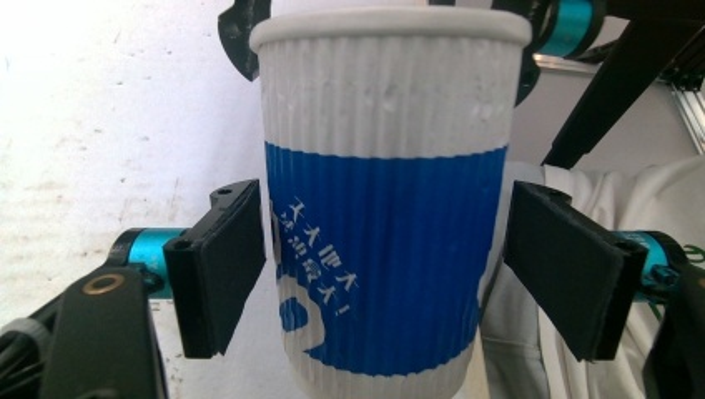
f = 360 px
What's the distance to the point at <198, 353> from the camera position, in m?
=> Roughly 0.073 m.
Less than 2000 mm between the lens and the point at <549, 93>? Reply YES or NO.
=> YES
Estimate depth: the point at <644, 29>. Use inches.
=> Depth: 12.3 in.
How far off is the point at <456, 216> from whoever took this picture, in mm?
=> 73 mm or so.
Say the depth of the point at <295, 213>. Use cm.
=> Estimated at 7.8 cm.
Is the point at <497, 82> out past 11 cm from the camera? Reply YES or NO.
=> NO
